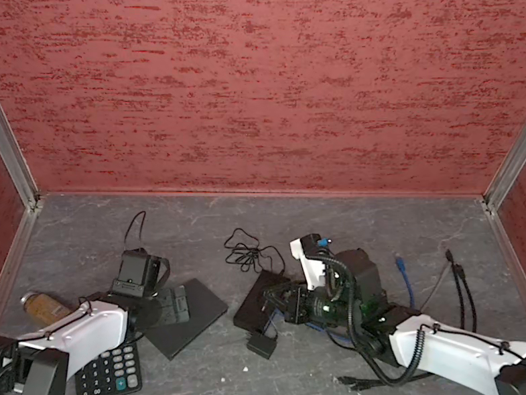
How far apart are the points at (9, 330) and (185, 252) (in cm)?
40.4
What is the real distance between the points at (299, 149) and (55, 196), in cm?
63.0
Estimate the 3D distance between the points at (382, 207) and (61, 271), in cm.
79.0
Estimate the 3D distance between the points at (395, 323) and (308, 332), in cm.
33.9
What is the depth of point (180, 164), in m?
1.189
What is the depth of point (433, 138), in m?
1.140
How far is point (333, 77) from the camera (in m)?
1.007
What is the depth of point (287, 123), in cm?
110.5
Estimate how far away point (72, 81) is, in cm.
102.3
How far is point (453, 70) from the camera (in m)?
1.006
